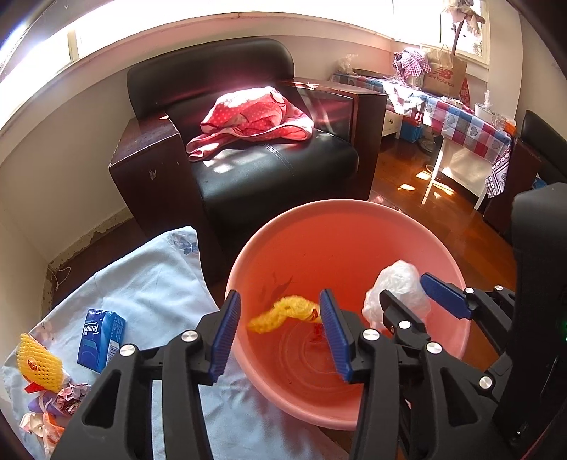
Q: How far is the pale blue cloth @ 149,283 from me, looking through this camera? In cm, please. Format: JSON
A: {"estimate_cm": 22.2}
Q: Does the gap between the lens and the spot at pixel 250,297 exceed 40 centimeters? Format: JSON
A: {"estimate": false}
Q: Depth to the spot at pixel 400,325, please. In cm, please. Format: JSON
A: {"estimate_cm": 10.4}
